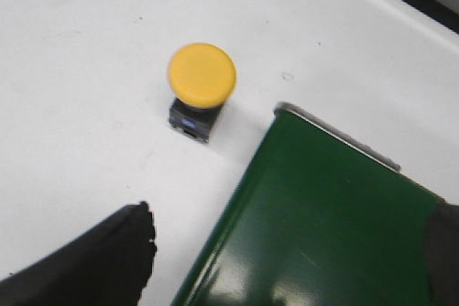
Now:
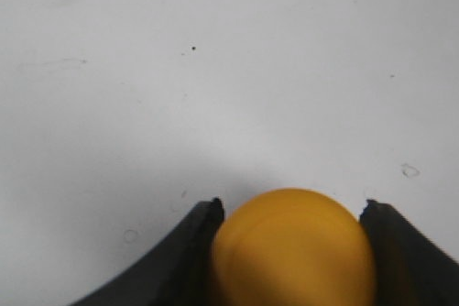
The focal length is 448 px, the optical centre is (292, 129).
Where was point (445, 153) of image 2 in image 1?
[309, 63]
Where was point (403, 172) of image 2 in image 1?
[283, 77]
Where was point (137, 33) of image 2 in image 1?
[108, 13]
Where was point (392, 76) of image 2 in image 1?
[269, 22]
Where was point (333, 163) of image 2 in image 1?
[237, 75]
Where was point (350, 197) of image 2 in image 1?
[250, 94]
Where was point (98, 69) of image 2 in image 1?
[87, 35]
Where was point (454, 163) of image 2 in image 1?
[316, 69]
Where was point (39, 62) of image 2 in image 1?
[54, 35]
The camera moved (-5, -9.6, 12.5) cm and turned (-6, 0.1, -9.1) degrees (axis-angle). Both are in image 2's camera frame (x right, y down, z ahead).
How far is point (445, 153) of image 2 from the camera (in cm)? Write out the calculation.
Match in image 1: (309, 63)
Lens distortion: small
Without the rotation = (309, 63) rotated by (6, -0.1, 9.1) degrees = (323, 18)
Parallax in y = 18 - 153 = -135 px
Pixels from centre = 18 - 129 = -111 px
Depth = (focal length * move down - pixels from centre * move ahead) / parallax = (448 * (-9.6) - (-111) * 12.5) / (-135) = (-4300.8 - (-1387.5)) / (-135) = -2913.3 / (-135) = 21.6 cm
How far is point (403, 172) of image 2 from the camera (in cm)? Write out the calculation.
Match in image 1: (283, 77)
Lens distortion: small
Without the rotation = (283, 77) rotated by (6, -0.1, 9.1) degrees = (294, 28)
Parallax in y = 28 - 172 = -144 px
Pixels from centre = 28 - 129 = -101 px
Depth = (focal length * move down - pixels from centre * move ahead) / parallax = (448 * (-9.6) - (-101) * 12.5) / (-144) = (-4300.8 - (-1262.5)) / (-144) = -3038.3 / (-144) = 21.1 cm
